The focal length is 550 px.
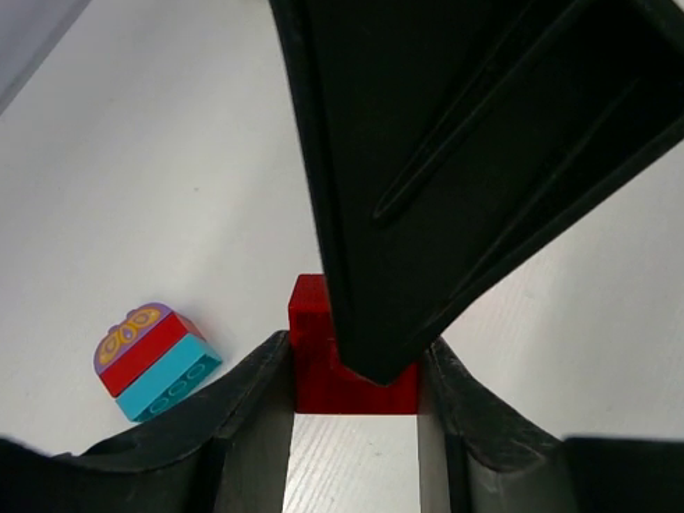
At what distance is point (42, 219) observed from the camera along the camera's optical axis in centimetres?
45.3

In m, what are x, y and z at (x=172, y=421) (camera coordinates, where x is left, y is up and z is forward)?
(0.027, -0.026, 0.086)

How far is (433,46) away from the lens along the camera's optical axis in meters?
0.079

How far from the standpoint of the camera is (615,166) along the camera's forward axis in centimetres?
8.0

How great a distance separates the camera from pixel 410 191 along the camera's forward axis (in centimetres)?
8.8

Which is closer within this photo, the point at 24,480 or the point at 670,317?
the point at 24,480

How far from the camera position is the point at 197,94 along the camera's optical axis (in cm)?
47.3

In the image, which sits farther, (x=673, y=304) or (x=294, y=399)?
(x=673, y=304)

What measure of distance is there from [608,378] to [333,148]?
30.8 centimetres

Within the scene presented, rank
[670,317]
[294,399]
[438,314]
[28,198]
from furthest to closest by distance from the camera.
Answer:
[28,198] → [670,317] → [294,399] → [438,314]

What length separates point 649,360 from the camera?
32.7 centimetres

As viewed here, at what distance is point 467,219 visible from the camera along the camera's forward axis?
9.1cm

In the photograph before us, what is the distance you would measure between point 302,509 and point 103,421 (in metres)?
0.154

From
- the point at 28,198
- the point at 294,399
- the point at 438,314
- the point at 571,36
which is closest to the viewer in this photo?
the point at 571,36

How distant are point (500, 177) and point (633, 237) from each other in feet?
1.051

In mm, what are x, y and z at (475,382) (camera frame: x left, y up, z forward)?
(-26, -25, 105)

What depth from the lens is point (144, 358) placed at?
356 millimetres

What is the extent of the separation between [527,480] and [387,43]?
0.201ft

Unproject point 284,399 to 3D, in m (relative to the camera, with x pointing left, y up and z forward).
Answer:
(0.013, -0.033, 0.124)

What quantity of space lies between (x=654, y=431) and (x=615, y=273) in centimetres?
10.2

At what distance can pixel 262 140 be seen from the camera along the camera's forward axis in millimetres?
443

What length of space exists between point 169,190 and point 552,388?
320 millimetres

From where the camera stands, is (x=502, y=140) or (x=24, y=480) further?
(x=502, y=140)
